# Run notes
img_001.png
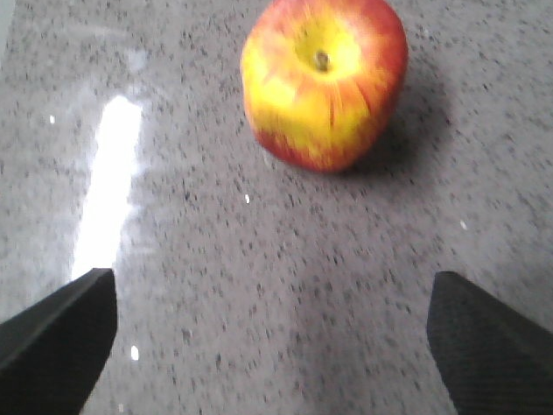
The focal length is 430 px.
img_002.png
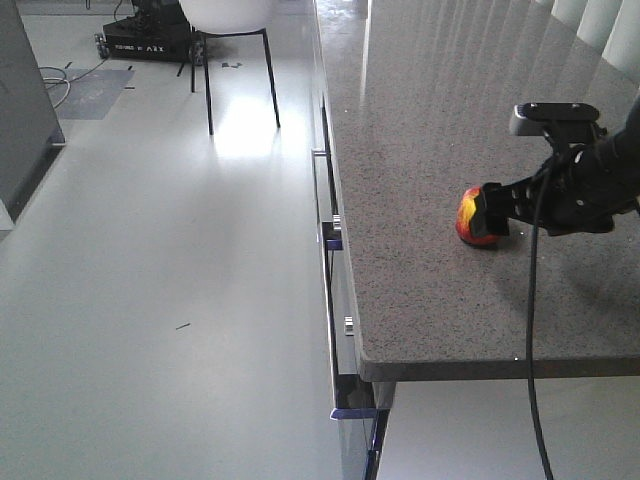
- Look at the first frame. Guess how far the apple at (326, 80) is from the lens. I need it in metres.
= 0.154
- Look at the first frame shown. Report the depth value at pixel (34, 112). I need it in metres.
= 0.237
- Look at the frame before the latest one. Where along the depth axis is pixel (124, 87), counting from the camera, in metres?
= 0.237
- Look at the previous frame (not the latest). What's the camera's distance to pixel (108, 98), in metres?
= 0.237
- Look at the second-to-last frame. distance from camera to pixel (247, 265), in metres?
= 0.211
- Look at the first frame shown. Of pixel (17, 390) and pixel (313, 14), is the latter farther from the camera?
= Yes.
